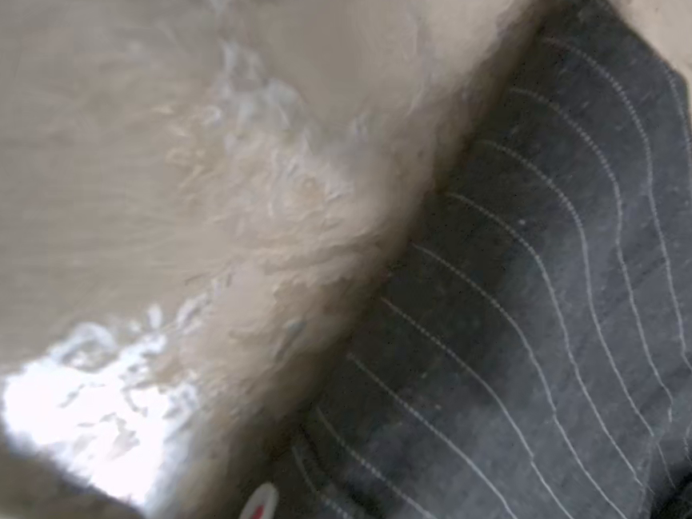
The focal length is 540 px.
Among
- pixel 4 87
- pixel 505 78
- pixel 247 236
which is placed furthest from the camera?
pixel 505 78

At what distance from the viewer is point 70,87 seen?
7.0cm

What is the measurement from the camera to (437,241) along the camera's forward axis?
108 mm

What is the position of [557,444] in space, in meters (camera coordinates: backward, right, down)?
(-0.124, 0.051, 0.042)

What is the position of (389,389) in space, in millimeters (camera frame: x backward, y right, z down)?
(-100, 8, 23)

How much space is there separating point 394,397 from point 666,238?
79 mm

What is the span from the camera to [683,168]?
12.0 centimetres

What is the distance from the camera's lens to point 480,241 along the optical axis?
10.2 cm

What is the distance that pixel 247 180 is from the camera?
8.8 centimetres

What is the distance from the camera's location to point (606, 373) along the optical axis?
0.428ft

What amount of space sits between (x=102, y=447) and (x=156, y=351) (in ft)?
0.057

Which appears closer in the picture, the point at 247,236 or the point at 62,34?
the point at 62,34

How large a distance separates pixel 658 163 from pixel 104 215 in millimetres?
110

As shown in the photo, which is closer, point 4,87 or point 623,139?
point 4,87

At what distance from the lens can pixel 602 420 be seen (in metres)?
0.137

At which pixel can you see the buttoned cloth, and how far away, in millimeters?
(536, 320), 102 millimeters

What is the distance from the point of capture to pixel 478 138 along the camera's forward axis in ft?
0.369

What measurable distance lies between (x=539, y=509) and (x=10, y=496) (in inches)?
4.33
